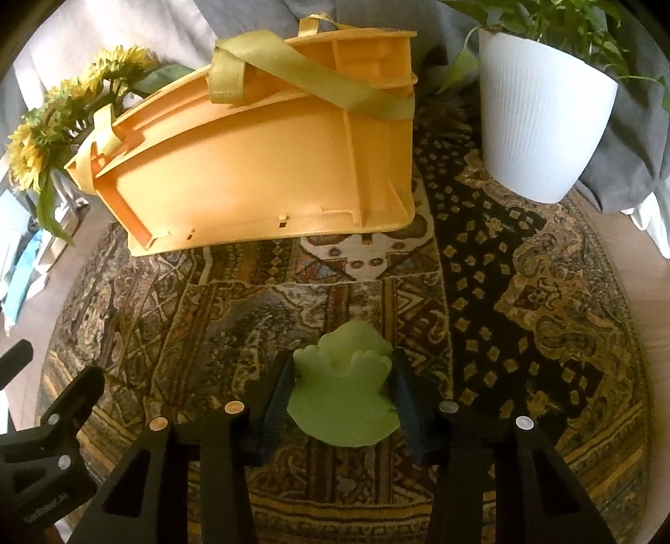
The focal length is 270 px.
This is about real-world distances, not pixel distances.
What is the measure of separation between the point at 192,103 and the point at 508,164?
0.256 metres

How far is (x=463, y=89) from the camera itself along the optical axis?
0.909 ft

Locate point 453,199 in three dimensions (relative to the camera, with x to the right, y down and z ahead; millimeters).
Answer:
(104, -65, 212)

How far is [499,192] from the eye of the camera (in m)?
0.212

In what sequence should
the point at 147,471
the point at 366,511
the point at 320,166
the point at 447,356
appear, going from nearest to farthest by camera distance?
the point at 147,471 < the point at 366,511 < the point at 447,356 < the point at 320,166

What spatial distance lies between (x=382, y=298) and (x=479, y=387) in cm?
8.2

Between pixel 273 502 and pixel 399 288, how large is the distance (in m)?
0.152

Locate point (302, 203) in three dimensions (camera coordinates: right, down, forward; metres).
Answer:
(-0.024, -0.050, 0.189)

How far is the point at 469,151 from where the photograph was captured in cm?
25.8

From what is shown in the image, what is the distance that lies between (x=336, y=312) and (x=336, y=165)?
0.094m

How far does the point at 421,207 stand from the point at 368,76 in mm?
130

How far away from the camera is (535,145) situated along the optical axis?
158mm

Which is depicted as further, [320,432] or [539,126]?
[539,126]

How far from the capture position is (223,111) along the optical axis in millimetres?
118

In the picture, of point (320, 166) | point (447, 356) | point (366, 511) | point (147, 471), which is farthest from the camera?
point (320, 166)

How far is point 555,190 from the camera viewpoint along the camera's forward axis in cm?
18.3

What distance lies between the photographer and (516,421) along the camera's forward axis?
5.7 centimetres

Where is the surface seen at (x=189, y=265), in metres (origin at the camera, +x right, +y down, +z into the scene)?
(-0.132, -0.007, 0.216)

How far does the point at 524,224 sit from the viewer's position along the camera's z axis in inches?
7.28

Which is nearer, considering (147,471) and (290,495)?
(147,471)

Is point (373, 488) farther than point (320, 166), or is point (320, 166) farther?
point (320, 166)

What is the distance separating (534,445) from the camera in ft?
0.150

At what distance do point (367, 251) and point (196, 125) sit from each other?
144 mm
